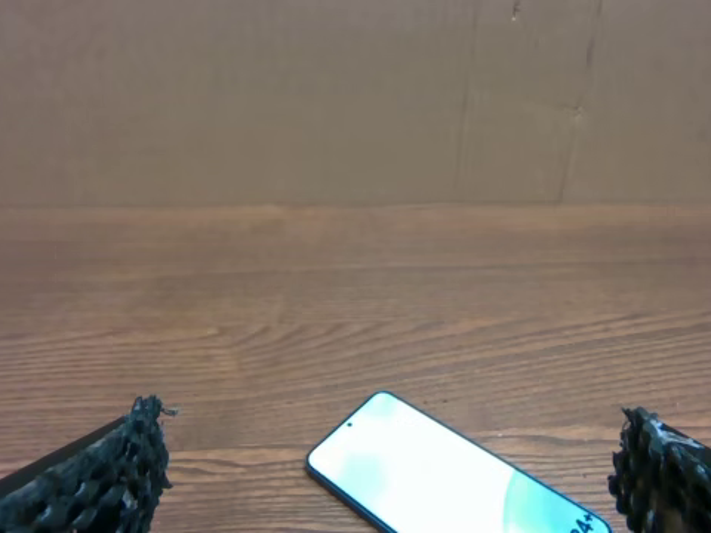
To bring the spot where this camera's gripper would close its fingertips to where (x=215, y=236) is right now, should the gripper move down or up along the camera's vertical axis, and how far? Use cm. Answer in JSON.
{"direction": "up", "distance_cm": 6.8}

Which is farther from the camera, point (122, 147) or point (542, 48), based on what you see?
point (122, 147)

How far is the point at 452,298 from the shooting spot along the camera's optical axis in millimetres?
436

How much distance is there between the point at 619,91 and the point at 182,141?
53.4 centimetres

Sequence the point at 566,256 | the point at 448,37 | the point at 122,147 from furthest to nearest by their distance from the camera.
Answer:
the point at 122,147, the point at 448,37, the point at 566,256

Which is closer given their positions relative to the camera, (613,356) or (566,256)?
(613,356)

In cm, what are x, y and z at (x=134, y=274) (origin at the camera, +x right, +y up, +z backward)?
(-21.1, -0.8, -48.0)

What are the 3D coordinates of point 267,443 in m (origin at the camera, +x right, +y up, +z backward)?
(-0.054, -0.110, -0.303)

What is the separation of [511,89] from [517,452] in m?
0.438

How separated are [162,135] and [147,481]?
22.00 inches

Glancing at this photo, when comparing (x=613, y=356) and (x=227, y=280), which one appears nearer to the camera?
(x=613, y=356)

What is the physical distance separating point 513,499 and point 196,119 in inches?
20.24

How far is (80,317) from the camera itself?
0.421 meters

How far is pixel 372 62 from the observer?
1.797ft

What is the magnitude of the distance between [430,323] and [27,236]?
0.454 meters

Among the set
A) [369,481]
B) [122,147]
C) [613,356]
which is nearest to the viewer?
[369,481]

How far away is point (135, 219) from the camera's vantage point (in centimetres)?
58.9

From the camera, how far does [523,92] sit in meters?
0.566

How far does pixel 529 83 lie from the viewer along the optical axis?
0.561m

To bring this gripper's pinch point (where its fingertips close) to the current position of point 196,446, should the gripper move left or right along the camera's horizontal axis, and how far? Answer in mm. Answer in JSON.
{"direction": "left", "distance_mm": 104}

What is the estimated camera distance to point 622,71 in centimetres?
55.5

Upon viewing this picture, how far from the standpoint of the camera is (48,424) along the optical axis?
0.322m

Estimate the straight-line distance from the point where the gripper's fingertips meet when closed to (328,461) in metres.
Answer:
0.204

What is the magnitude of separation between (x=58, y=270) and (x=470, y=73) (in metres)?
0.485

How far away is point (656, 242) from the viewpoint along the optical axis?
0.528 meters

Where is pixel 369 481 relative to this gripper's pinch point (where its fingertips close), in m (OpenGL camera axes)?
(0.001, -0.087, -0.174)

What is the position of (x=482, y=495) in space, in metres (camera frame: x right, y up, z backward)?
(0.069, -0.125, -0.257)
